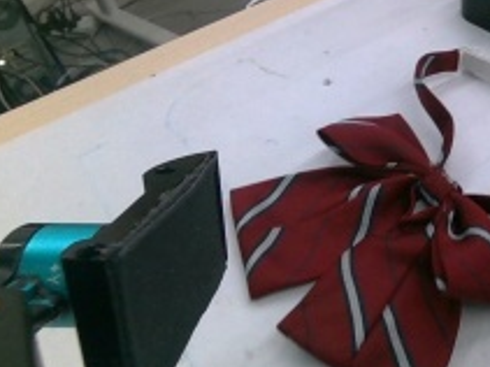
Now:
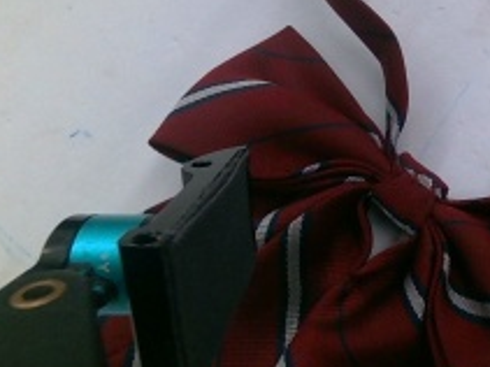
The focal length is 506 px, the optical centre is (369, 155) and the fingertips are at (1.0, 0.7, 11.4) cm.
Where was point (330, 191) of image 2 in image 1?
[398, 176]
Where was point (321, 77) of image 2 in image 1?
[408, 133]
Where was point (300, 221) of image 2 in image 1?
[378, 188]
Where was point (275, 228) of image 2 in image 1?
[364, 189]
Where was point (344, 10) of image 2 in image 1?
[428, 106]
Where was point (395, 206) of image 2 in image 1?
[430, 188]
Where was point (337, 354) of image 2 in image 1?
[381, 249]
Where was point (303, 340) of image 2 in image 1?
[363, 243]
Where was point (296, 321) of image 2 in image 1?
[362, 235]
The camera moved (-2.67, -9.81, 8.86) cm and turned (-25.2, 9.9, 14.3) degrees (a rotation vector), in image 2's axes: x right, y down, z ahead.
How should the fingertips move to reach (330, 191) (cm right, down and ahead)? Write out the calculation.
In image 1: (398, 176)
Lens distortion: small
With the camera's turn undone = (398, 176) rotated by (25.2, -9.9, -14.3) degrees = (283, -54)
Disparity in y = -54 - 191 = -245 px
Pixels from centre = -54 - 155 = -209 px
Depth = (focal length * move down - pixels from centre * move ahead) / disparity = (506 * (-9.81) - (-209) * 8.86) / (-245) = (-4963.86 - (-1851.74)) / (-245) = -3112.12 / (-245) = 12.7 cm
Right of the camera = (x - centre x) * depth / focal length = (330 - 369) * 12.7 / 506 = -1.0 cm
Down from the camera = (y - centre y) * depth / focal length = (191 - 155) * 12.7 / 506 = 0.9 cm
From the fingertips = (right, down, depth) - fingertips = (-1.0, 0.9, 12.7) - (1.0, 0.7, 11.4) = (-2.0, 0.2, 1.3) cm
If I closed now, would that point be between the fingertips? maybe
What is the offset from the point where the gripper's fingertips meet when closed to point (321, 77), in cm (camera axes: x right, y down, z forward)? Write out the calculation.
In image 1: (408, 133)
Lens distortion: small
With the camera's turn undone = (408, 133) rotated by (25.2, -9.9, -14.3) degrees = (281, -108)
Disparity in y = -108 - 77 = -185 px
Pixels from centre = -108 - 155 = -263 px
Depth = (focal length * move down - pixels from centre * move ahead) / disparity = (506 * (-9.81) - (-263) * 8.86) / (-185) = (-4963.86 - (-2330.18)) / (-185) = -2633.68 / (-185) = 14.2 cm
Right of the camera = (x - centre x) * depth / focal length = (321 - 369) * 14.2 / 506 = -1.3 cm
Down from the camera = (y - centre y) * depth / focal length = (77 - 155) * 14.2 / 506 = -2.2 cm
From the fingertips = (right, down, depth) - fingertips = (-1.3, -2.2, 14.2) - (1.0, 0.7, 11.4) = (-2.3, -2.9, 2.8) cm
If I closed now, would that point be between the fingertips? no
